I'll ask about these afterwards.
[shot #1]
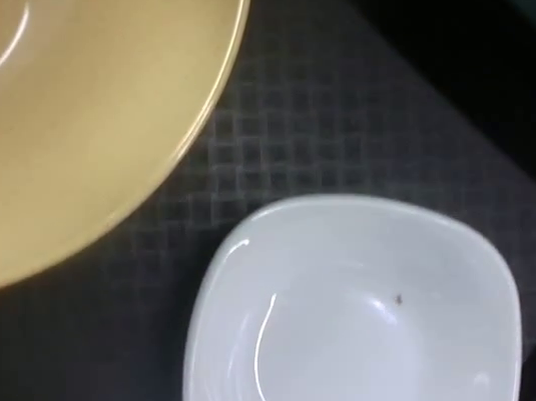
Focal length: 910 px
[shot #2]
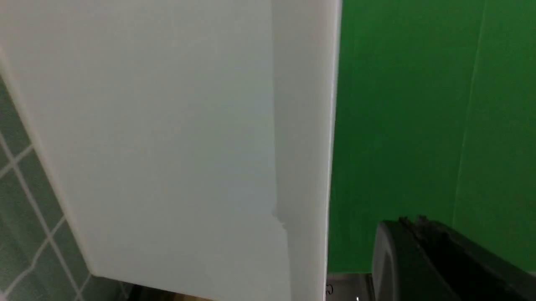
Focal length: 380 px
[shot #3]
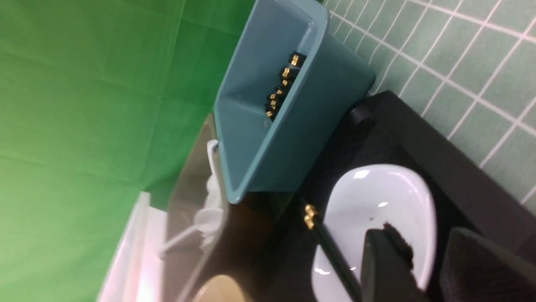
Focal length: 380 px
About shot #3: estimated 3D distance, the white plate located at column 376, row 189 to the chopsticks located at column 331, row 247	3 in
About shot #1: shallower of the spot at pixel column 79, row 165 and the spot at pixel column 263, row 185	the spot at pixel column 79, row 165
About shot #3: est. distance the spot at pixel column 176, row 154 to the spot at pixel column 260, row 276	13 in
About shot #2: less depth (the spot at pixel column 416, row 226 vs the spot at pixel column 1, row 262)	the spot at pixel column 416, row 226
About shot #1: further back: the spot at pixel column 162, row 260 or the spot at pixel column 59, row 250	the spot at pixel column 162, row 260
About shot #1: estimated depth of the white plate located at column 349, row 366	14 in
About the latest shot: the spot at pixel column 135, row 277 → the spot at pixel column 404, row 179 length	18 in
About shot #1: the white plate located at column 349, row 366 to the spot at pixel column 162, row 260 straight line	3 in
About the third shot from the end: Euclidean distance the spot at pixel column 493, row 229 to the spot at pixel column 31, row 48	8 in
